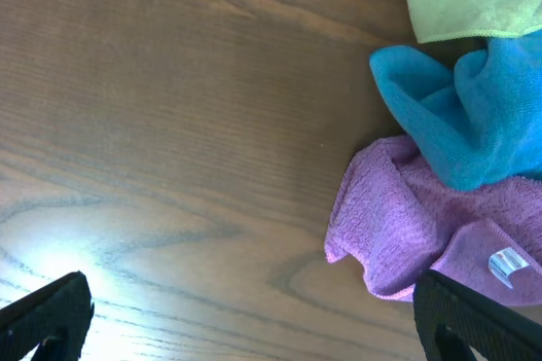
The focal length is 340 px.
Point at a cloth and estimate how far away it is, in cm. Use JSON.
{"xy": [489, 117], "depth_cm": 23.2}
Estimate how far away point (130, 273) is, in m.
0.267
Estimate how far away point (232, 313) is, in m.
0.273
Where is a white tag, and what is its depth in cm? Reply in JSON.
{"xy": [507, 262], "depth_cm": 27.7}
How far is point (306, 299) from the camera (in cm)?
27.9
